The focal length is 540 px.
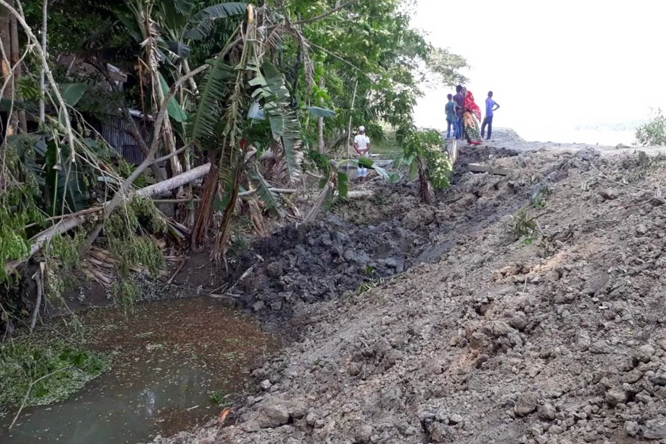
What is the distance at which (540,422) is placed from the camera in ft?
10.2

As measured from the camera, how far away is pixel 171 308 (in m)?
8.47

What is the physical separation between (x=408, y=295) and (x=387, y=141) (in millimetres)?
10465

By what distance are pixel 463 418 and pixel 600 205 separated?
3827mm

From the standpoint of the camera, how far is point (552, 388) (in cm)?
337

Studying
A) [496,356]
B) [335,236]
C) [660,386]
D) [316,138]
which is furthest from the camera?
[316,138]

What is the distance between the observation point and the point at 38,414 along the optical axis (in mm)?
5289

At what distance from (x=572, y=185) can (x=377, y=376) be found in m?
4.68

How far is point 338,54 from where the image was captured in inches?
450

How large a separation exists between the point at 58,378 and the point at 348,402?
135 inches

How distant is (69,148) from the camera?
18.1 feet

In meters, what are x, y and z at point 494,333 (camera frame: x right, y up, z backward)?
(1.24, -0.85, -4.16)

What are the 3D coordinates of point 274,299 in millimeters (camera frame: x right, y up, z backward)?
(-891, -1189, -8320)

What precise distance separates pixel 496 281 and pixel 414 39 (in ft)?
25.8

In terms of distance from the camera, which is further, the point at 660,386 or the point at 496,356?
the point at 496,356

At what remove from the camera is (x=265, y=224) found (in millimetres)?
10906

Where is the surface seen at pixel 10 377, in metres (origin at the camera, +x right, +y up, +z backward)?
(-3.35, -1.62, -5.64)

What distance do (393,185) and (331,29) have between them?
4.11m

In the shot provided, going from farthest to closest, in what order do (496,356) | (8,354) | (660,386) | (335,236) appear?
1. (335,236)
2. (8,354)
3. (496,356)
4. (660,386)

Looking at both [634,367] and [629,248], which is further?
[629,248]

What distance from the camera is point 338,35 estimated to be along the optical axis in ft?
36.4

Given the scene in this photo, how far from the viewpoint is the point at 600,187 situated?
276 inches

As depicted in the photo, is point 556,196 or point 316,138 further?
point 316,138
